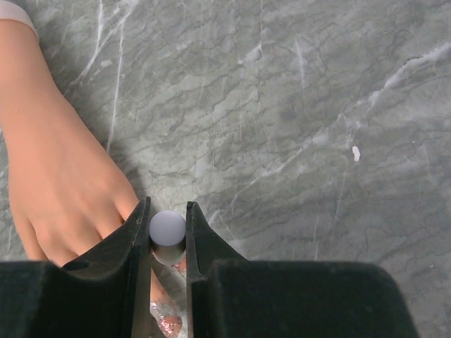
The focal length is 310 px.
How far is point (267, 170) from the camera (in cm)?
18.0
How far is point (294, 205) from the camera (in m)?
0.174
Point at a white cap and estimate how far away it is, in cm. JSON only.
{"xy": [168, 228], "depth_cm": 12.2}
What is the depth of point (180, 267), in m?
0.186
